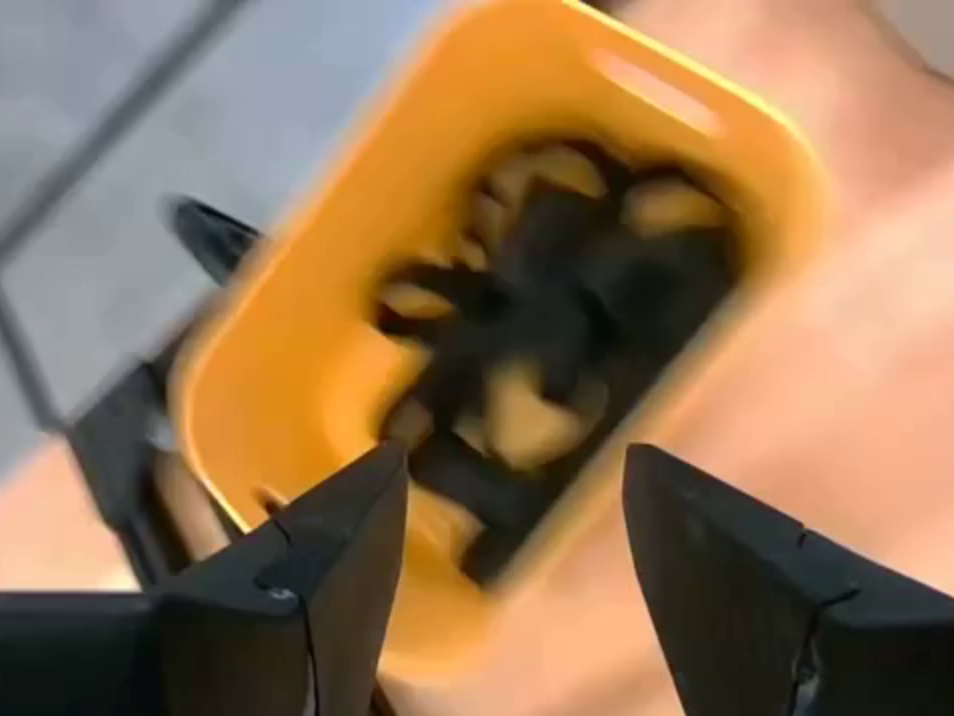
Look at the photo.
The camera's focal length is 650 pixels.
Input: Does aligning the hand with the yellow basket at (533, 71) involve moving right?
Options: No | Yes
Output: Yes
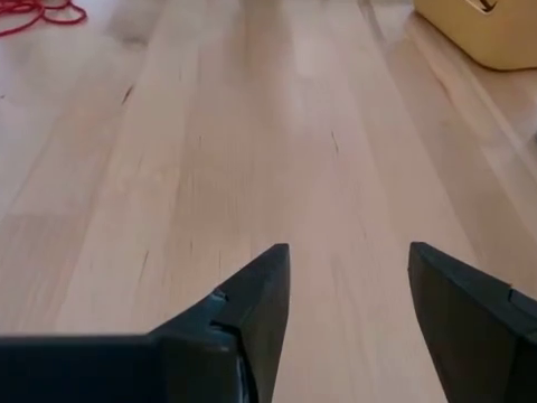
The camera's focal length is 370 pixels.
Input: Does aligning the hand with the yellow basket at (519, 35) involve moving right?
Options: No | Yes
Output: Yes
